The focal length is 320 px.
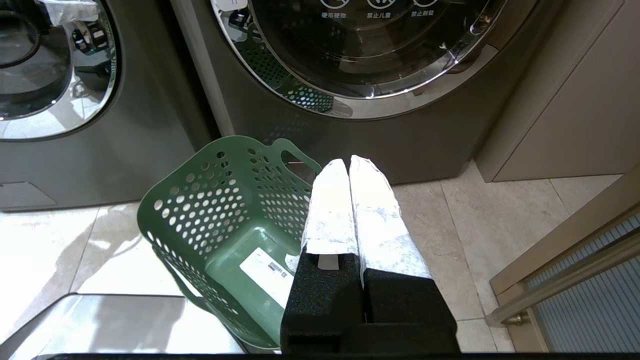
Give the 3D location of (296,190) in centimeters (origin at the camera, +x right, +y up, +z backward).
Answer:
(-5.0, -2.3, -64.3)

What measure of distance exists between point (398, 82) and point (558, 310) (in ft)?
1.664

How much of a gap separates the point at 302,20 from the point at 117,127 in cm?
45.6

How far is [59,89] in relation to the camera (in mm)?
594

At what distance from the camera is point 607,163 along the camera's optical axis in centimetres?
87.3

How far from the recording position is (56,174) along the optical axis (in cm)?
76.1

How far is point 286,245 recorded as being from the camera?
81.5cm

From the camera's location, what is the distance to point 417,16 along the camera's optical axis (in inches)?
20.59

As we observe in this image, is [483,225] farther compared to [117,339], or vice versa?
[483,225]

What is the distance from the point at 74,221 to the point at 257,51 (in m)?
0.729

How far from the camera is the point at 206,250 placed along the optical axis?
77.7 cm

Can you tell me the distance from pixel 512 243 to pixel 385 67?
57.5 cm

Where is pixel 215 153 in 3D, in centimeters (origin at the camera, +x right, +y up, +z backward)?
(-21.2, 5.2, -64.6)

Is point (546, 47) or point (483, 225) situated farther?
point (483, 225)

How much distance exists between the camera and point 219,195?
720 millimetres

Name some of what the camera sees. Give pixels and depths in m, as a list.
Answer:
- metal-framed panel (575,265): 0.444 m

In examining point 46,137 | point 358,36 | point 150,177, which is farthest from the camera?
point 150,177

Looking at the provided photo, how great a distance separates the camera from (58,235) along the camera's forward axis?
844mm
